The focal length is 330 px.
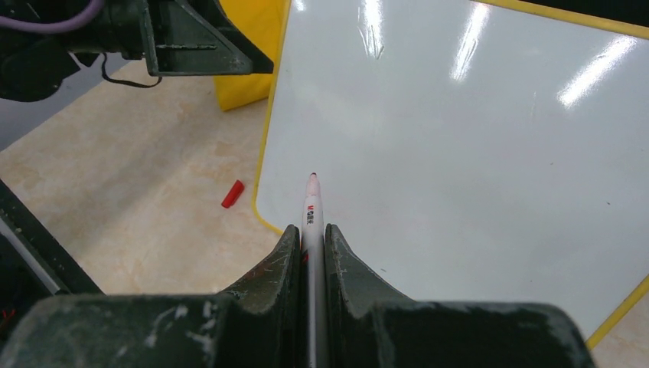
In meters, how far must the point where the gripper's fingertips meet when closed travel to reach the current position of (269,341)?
0.097

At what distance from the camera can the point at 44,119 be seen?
61.3 centimetres

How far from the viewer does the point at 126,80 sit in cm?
58.3

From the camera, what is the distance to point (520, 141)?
244 mm

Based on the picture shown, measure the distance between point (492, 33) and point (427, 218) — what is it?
15.5 centimetres

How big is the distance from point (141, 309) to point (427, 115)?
10.60 inches

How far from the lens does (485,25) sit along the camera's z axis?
0.233 meters

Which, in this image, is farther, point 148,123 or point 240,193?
point 148,123

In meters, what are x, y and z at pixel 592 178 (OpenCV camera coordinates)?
(0.188, -0.006, 0.229)

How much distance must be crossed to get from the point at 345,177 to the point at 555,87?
0.597ft

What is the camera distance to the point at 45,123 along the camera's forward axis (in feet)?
1.893

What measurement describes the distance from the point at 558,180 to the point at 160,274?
0.428m

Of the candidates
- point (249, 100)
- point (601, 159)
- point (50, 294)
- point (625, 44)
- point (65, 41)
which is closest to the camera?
point (625, 44)

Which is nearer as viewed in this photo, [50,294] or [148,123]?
[50,294]

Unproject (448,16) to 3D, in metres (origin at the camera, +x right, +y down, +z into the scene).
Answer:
(0.092, -0.125, 0.243)

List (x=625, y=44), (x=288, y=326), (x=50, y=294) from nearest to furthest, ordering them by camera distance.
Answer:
(x=288, y=326) < (x=625, y=44) < (x=50, y=294)

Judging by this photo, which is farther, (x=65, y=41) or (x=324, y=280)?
(x=65, y=41)

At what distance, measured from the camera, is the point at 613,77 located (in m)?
0.208

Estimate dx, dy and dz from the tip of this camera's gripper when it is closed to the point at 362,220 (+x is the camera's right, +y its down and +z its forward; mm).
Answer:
(42, 14, 185)

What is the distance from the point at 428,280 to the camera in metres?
0.317

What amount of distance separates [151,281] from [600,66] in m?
0.479

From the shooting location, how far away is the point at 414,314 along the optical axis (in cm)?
3.3

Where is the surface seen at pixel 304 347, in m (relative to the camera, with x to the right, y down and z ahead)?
(-0.006, 0.044, 0.089)

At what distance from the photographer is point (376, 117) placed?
0.961 ft

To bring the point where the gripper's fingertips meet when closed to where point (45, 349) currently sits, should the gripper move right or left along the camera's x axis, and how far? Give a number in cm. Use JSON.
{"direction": "left", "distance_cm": 2.2}

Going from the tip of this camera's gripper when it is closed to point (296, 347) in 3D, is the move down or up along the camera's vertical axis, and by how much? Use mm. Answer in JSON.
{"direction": "down", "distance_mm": 24}

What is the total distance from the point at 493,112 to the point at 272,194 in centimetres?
23.9
